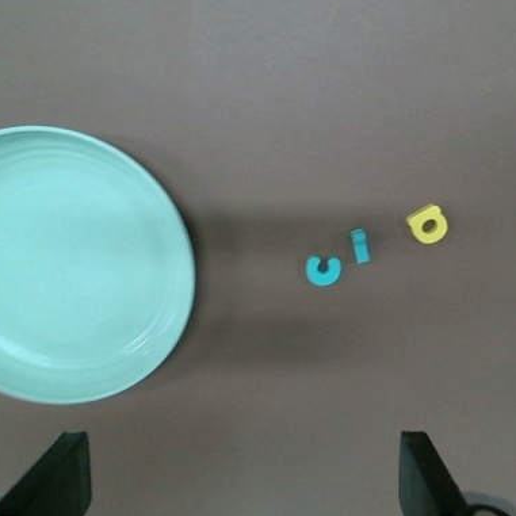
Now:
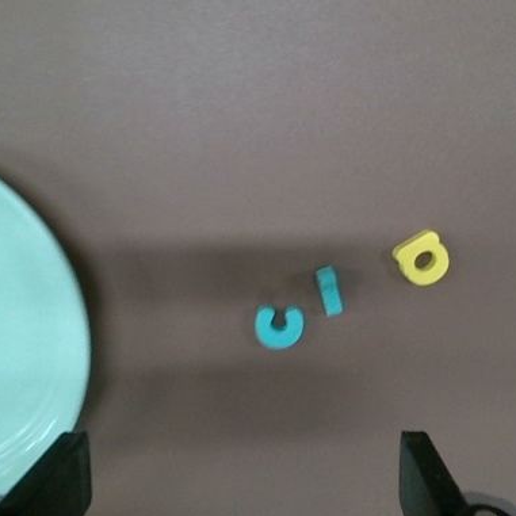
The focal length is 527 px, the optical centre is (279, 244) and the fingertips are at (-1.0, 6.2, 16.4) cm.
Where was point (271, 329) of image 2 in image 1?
[317, 272]
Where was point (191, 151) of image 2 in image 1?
[264, 137]
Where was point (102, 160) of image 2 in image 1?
[203, 145]
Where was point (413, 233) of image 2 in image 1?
[422, 206]
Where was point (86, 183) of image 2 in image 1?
[192, 163]
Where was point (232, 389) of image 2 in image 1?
[287, 315]
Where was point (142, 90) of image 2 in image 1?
[231, 92]
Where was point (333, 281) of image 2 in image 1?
[363, 238]
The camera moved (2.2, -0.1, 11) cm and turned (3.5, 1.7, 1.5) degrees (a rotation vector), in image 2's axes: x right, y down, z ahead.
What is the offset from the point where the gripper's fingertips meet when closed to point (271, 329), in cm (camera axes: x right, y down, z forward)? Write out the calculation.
Same point in image 1: (317, 272)
Lens distortion: small
Corrected for the turn = (317, 272) rotated by (-3.5, -1.7, -1.5) degrees = (303, 304)
Shift in x = 303 - 271 = 32 px
Pixels from centre = 303 - 279 = 24 px
Depth = (focal length * move right - pixels from centre * move ahead) / shift = (527 * 2.2 - 24 * 11) / 32 = (1159.4 - 264) / 32 = 895.4 / 32 = 28.0 cm
Right of the camera = (x - centre x) * depth / focal length = (271 - 279) * 28.0 / 527 = -0.4 cm
Down from the camera = (y - centre y) * depth / focal length = (329 - 244) * 28.0 / 527 = 4.5 cm
Offset = (right, down, depth) - fingertips = (-0.4, 4.5, 28.0) - (-1.0, 6.2, 16.4) = (0.6, -1.7, 11.6) cm
If I closed now, would that point be between the fingertips? no
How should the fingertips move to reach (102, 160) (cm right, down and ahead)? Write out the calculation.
Same point in image 1: (203, 145)
Lens distortion: small
Corrected for the turn = (203, 145) rotated by (-3.5, -1.7, -1.5) degrees = (186, 180)
Shift in x = 186 - 102 = 84 px
Pixels from centre = 186 - 279 = -93 px
Depth = (focal length * move right - pixels from centre * move ahead) / shift = (527 * 2.2 - (-93) * 11) / 84 = (1159.4 - (-1023)) / 84 = 2182.4 / 84 = 26.0 cm
Right of the camera = (x - centre x) * depth / focal length = (102 - 279) * 26.0 / 527 = -8.7 cm
Down from the camera = (y - centre y) * depth / focal length = (160 - 244) * 26.0 / 527 = -4.1 cm
Offset = (right, down, depth) - fingertips = (-8.7, -4.1, 26.0) - (-1.0, 6.2, 16.4) = (-7.7, -10.3, 9.6) cm
If I closed now, would that point be between the fingertips? no
